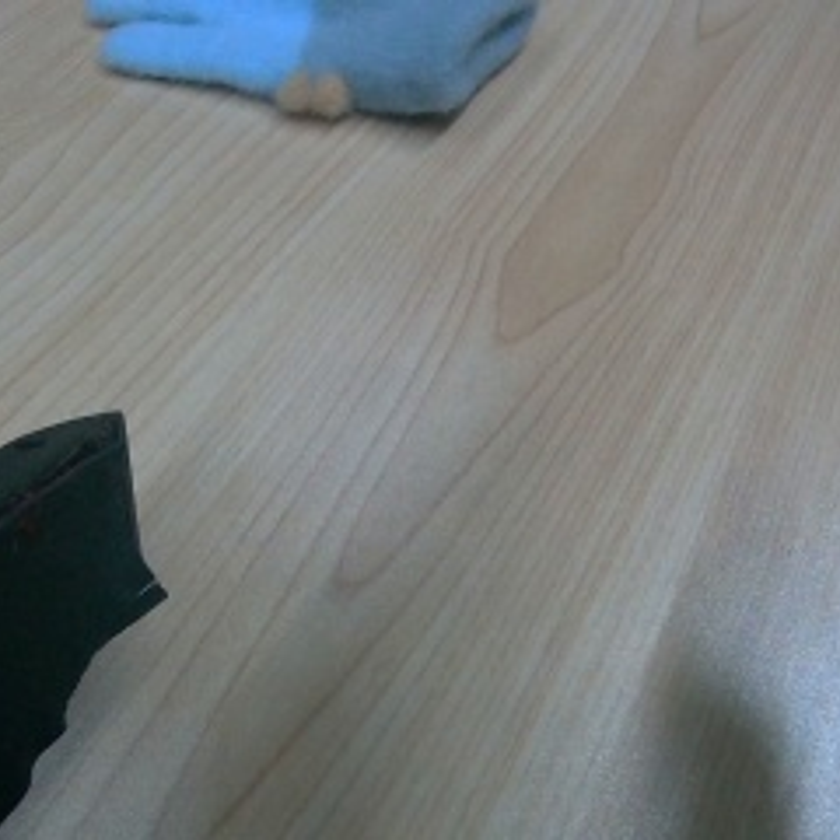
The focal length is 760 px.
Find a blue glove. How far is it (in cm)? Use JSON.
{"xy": [341, 43], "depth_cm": 19.0}
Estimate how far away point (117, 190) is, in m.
0.179
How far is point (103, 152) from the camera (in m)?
0.188
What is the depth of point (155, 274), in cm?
16.3
